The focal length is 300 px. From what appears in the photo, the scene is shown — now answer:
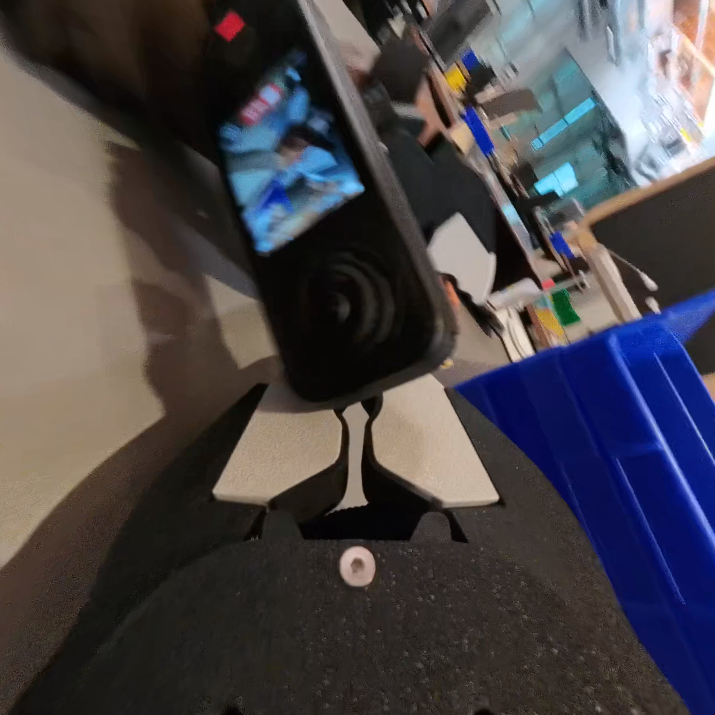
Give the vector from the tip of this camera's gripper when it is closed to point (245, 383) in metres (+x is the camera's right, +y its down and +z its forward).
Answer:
(-0.054, 0.021, 0.002)

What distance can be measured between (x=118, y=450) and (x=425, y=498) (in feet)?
0.344

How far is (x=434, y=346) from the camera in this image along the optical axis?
61mm

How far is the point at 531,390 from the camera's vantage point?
0.197 meters

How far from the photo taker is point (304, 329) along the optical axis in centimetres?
7.1

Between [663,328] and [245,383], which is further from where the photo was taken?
[663,328]

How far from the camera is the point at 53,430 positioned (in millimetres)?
95

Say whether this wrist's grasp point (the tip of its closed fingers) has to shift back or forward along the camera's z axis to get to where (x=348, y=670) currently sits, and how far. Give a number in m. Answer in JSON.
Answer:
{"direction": "back", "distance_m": 0.105}

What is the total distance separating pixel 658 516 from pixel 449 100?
2.911m

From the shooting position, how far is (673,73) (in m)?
4.298

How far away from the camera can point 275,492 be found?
6.5 cm

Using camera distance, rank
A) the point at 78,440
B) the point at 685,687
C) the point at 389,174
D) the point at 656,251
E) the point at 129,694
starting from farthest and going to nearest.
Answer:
1. the point at 656,251
2. the point at 685,687
3. the point at 78,440
4. the point at 389,174
5. the point at 129,694

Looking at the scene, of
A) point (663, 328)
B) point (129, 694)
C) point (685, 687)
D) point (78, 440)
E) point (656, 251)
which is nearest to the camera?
point (129, 694)

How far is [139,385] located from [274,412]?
0.223ft

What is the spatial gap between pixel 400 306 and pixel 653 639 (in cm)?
22.5

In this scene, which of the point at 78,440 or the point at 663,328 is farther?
the point at 663,328

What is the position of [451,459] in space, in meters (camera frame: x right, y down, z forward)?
(0.023, 0.025, 0.073)

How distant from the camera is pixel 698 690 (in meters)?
0.140

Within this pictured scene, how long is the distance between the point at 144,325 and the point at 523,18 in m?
7.718

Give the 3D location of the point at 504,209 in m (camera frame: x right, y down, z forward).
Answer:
(0.200, -0.201, 0.408)

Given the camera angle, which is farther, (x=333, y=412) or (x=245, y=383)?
(x=245, y=383)

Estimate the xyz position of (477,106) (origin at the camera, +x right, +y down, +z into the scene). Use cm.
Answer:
(95.9, -200.9, 240.3)

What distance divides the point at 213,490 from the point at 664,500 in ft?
0.693

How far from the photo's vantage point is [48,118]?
130 millimetres

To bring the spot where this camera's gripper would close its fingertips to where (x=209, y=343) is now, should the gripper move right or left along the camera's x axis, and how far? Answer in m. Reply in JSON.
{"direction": "left", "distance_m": 0.069}

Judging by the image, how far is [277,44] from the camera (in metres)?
0.079

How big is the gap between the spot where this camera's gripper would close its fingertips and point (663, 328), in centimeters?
19.4
